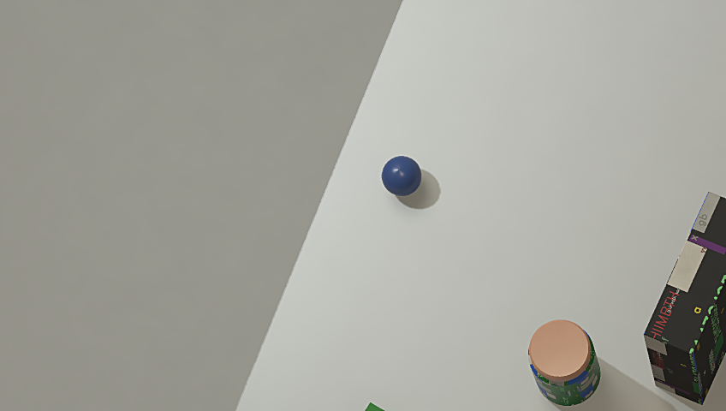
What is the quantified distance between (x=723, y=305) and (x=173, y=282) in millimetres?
1207

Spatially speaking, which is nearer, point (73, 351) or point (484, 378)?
point (484, 378)

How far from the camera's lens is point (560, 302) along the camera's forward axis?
3.479 m

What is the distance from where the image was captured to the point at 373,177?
139.82 inches

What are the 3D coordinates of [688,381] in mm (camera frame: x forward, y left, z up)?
(3350, -329, -178)

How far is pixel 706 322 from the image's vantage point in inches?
127.70

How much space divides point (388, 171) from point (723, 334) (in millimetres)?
403

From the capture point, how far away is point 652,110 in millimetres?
3529

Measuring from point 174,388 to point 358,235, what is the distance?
828 mm

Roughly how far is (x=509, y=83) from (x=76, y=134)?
1021 mm

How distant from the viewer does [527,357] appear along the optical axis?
3.466 meters

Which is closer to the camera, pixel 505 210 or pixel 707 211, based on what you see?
pixel 707 211

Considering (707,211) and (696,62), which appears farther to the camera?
(696,62)

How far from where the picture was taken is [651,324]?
10.664 feet

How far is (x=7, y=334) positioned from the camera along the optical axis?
4.355 metres

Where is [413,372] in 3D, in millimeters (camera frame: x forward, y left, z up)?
(3478, -53, -175)

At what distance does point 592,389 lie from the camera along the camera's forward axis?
11.220ft
